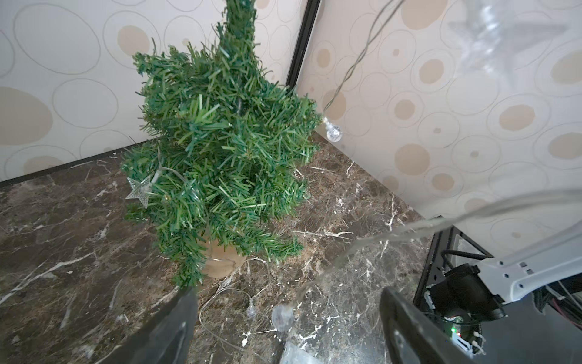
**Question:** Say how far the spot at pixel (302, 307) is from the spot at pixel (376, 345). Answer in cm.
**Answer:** Approximately 15.5 centimetres.

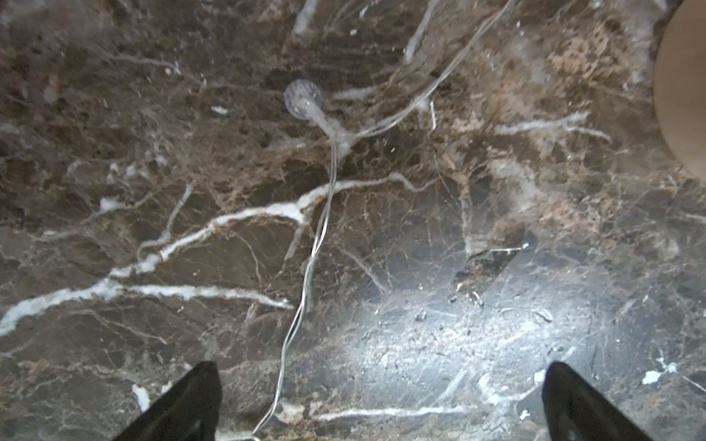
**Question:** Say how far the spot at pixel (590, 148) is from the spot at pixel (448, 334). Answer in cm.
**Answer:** Approximately 11.7 centimetres.

